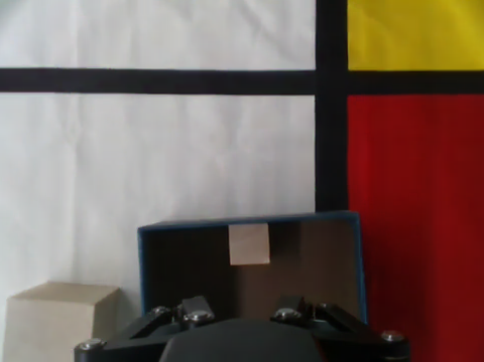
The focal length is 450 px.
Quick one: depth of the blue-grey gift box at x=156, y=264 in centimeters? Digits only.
33.7
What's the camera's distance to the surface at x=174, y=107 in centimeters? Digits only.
35.5
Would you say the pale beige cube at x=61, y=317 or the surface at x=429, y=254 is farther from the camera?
surface at x=429, y=254
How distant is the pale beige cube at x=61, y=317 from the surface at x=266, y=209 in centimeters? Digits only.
15.8
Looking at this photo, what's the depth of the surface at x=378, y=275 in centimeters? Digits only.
34.6
